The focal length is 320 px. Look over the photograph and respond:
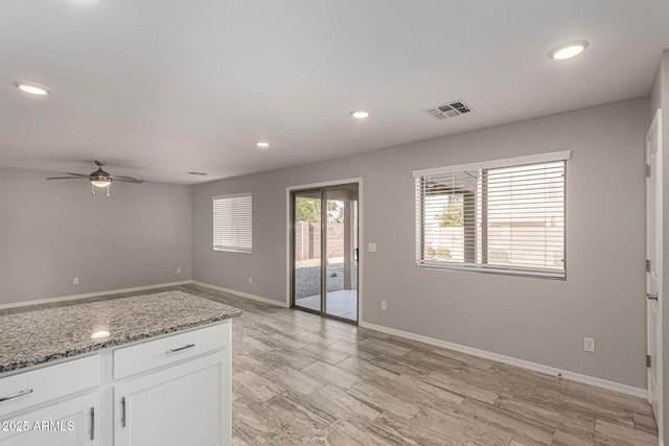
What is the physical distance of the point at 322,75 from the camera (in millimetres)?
2305

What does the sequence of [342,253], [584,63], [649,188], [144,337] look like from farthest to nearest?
[342,253] > [649,188] > [584,63] > [144,337]

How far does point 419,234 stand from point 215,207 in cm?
508

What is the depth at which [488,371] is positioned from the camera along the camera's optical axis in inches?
125

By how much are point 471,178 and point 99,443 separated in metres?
3.69

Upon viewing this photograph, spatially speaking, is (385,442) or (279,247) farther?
(279,247)

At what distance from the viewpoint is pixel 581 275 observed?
2947 millimetres

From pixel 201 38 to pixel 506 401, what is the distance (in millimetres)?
3417

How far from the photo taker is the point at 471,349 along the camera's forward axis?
3.58 m

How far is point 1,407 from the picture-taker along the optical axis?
3.67ft

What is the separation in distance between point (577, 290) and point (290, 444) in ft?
9.15

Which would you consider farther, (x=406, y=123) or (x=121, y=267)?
(x=121, y=267)

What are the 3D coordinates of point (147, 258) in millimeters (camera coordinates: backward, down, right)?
(-7367, 811, -4256)

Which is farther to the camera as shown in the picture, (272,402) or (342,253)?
(342,253)

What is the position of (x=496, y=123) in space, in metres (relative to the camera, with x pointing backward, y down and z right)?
(-3.35, -1.03, 1.67)

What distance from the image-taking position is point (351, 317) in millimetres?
4844

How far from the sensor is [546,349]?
3113 millimetres

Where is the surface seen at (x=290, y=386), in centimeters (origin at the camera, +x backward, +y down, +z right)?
(-291, 148, -40)

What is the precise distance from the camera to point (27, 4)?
1.55 m

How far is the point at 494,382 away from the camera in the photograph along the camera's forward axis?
2.95 metres

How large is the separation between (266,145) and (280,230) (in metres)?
1.97

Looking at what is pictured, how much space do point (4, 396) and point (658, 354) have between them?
348 centimetres

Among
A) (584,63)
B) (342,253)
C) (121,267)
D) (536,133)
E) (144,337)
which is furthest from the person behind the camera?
(121,267)
